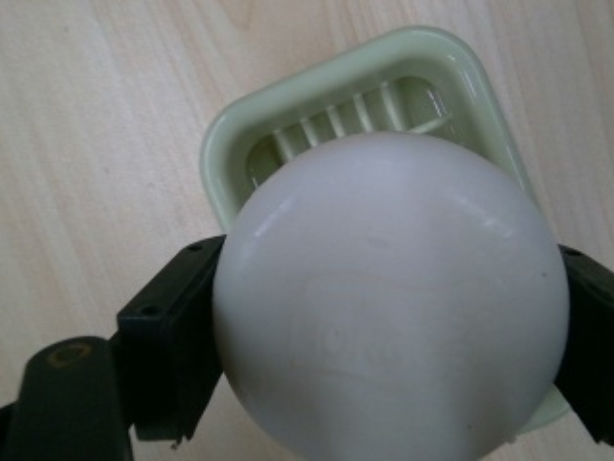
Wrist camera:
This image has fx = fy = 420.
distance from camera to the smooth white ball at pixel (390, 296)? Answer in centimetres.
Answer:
about 6.6 cm
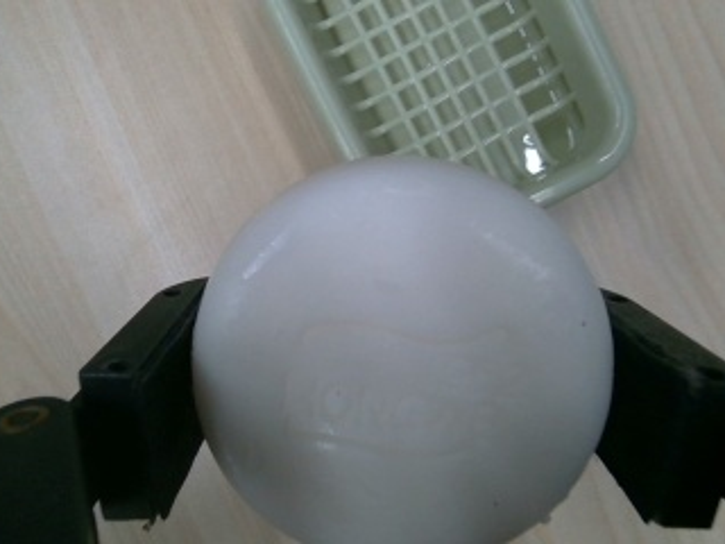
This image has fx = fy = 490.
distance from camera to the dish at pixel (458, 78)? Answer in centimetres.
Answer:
about 16.5 cm
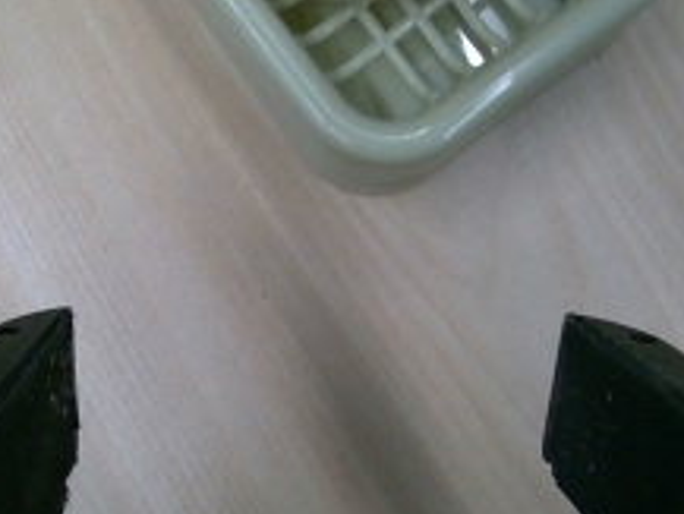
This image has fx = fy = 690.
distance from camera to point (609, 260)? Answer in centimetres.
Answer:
about 16.8 cm
